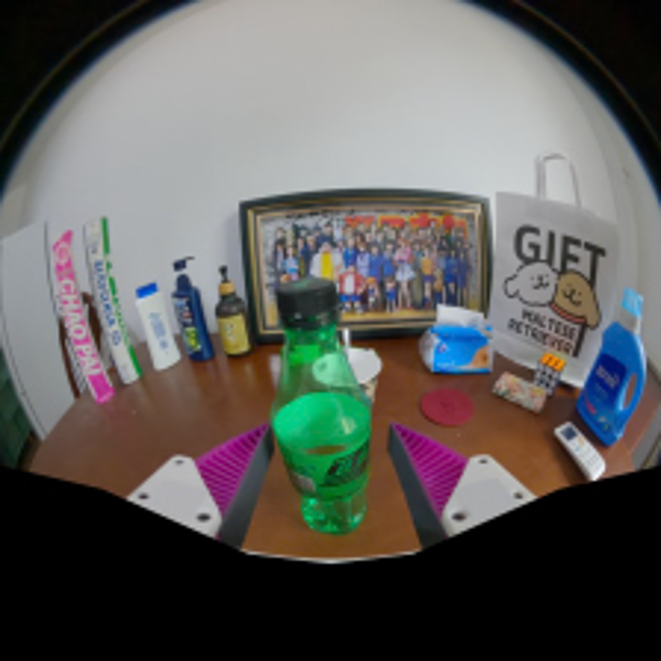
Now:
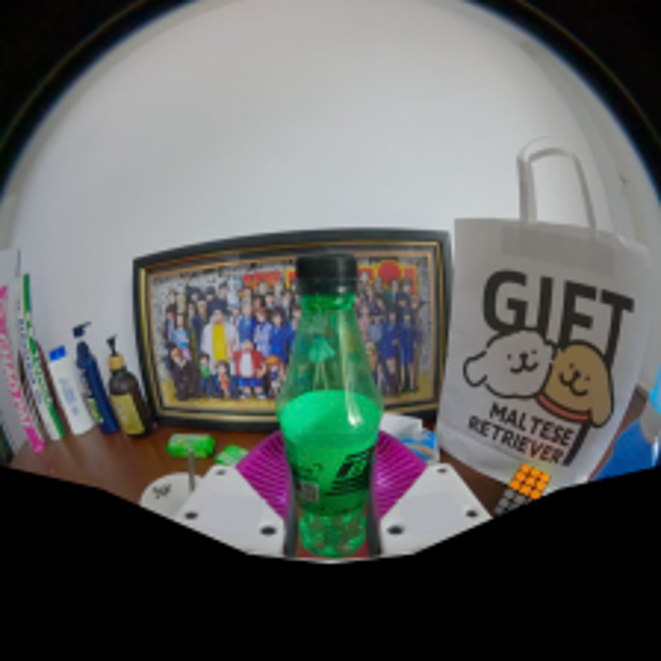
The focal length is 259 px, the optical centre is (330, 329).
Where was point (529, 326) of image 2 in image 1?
[542, 259]
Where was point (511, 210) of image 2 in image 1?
[531, 190]
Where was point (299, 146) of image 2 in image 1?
[379, 125]
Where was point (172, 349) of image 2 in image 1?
[281, 275]
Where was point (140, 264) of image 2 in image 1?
[247, 206]
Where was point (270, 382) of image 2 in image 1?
[367, 297]
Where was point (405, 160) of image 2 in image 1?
[456, 143]
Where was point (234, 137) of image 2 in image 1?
[323, 111]
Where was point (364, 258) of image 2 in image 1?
[431, 210]
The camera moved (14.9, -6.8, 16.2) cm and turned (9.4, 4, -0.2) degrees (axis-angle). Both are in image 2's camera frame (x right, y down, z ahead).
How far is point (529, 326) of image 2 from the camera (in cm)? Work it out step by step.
Same point in image 1: (542, 259)
Lens distortion: too large to triangulate
Depth ≈ 23.5 cm
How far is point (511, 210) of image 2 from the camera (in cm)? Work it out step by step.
Same point in image 1: (531, 190)
Lens distortion: too large to triangulate
Depth ≈ 44.5 cm
